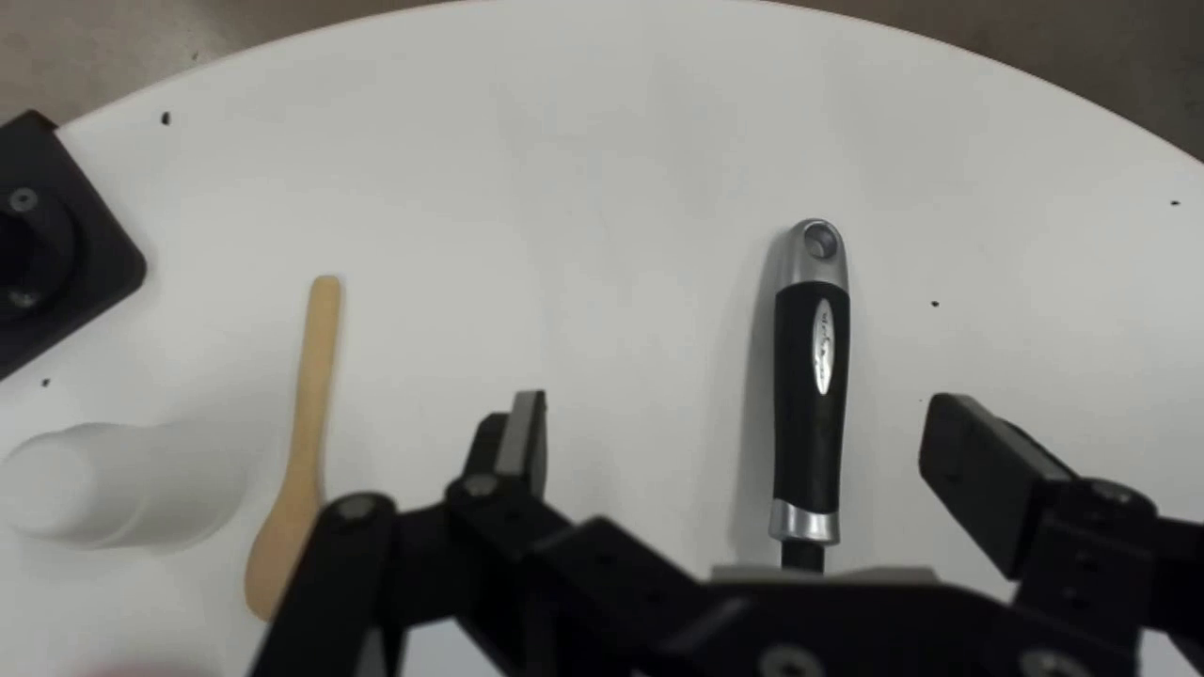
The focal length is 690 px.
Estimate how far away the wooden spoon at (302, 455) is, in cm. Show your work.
Real size ~ 12.8 cm
Endpoints: (265, 620), (341, 290)
Size in the image = sqrt((341 - 265)**2 + (620 - 290)**2) = 339 px
Distance from the camera = focal length * real size / size in the image = 690 * 12.8 / 339 = 26.1 cm
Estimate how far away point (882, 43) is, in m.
0.332
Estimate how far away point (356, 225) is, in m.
0.290
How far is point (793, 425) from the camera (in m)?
0.262
